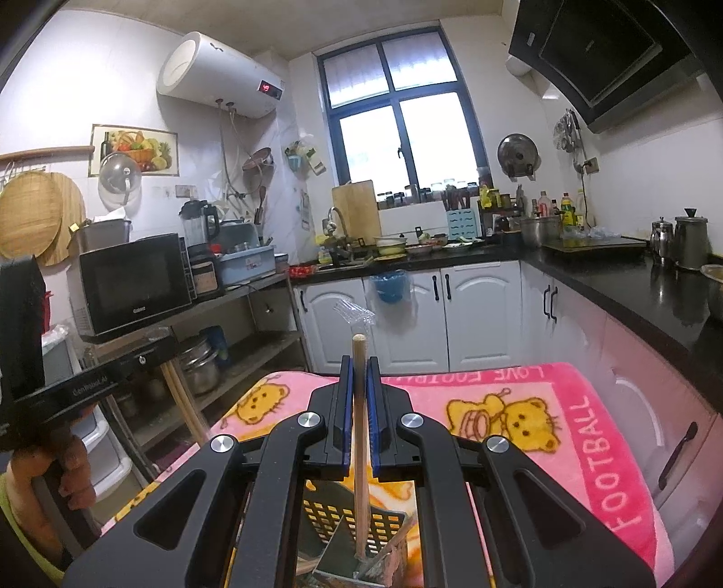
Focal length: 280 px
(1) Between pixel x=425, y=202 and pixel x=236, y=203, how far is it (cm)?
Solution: The real-world distance between pixel x=236, y=203 and pixel x=425, y=202 is approximately 129.7 centimetres.
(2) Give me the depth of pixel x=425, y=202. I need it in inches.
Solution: Measured from the camera, pixel x=425, y=202 is 71.8 inches away.
